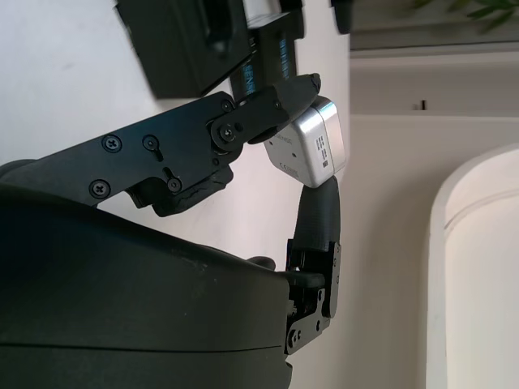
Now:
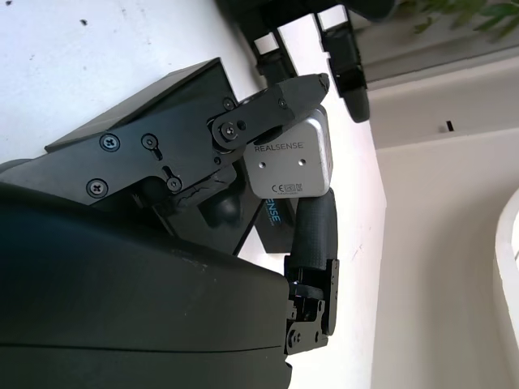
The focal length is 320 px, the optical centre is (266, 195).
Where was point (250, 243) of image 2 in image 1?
hidden
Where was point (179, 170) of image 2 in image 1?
on the gripper
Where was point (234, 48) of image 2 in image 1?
out of view
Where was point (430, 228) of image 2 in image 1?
[382, 186]
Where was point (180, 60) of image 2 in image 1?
out of view
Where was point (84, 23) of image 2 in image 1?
out of view
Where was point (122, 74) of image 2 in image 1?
out of view
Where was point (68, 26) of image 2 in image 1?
out of view
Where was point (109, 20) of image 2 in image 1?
out of view
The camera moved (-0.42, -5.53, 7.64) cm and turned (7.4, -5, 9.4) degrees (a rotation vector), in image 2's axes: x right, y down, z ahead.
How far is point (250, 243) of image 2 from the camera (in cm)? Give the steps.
Match in image 1: hidden, so can't triangulate
Depth ≈ 24.8 cm
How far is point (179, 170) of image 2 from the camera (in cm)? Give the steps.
Match in image 1: it moves with the camera, so can't triangulate
Depth ≈ 8.3 cm
